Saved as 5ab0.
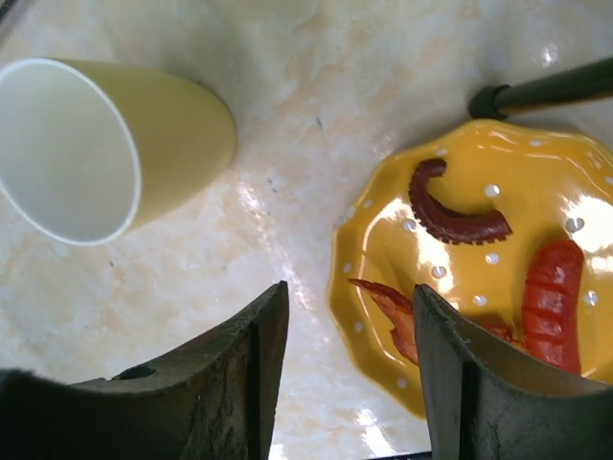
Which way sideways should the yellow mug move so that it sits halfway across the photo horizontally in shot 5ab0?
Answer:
right
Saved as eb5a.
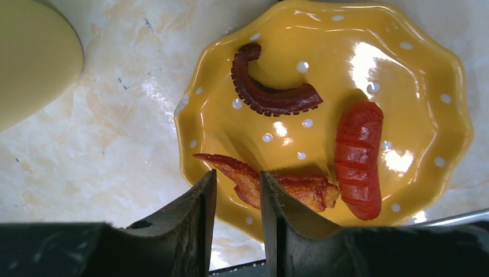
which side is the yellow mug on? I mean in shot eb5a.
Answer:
left
